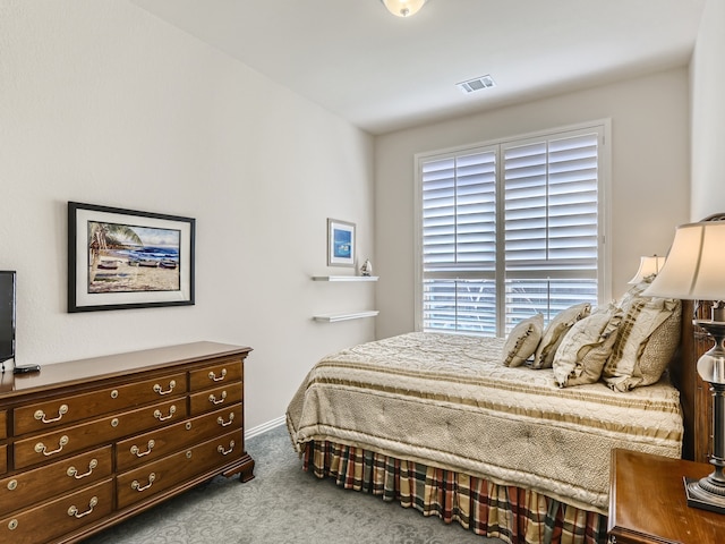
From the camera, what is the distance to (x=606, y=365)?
203cm

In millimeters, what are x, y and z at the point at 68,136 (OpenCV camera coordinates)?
(-1592, -733, 2283)

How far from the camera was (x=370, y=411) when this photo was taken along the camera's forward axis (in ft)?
7.82

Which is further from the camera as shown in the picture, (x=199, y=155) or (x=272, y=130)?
(x=272, y=130)

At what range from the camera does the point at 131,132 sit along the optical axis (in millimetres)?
2580

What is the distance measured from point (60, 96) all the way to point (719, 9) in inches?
137

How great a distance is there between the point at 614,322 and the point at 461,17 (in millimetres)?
2063

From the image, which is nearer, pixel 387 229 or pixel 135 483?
pixel 135 483

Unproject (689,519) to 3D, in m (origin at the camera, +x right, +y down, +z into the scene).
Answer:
(0.85, 0.64, 1.09)

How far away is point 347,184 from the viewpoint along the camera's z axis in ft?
14.9

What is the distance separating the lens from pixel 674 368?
221cm

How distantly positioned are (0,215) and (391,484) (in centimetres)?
241

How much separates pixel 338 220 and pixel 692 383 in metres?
3.23

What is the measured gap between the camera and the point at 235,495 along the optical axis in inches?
96.0

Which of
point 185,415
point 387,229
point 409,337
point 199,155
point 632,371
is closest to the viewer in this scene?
point 632,371

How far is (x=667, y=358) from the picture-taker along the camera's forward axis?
194 cm

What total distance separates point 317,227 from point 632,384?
290 cm

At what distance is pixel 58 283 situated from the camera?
2.23 m

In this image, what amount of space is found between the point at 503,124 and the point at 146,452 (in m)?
3.97

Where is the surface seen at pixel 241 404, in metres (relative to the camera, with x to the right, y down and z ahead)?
(-0.75, 0.82, 2.63)

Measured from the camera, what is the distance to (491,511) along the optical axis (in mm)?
2035

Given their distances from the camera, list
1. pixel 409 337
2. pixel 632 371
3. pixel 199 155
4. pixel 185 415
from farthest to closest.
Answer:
pixel 409 337 > pixel 199 155 > pixel 185 415 > pixel 632 371

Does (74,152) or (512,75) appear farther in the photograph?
(512,75)
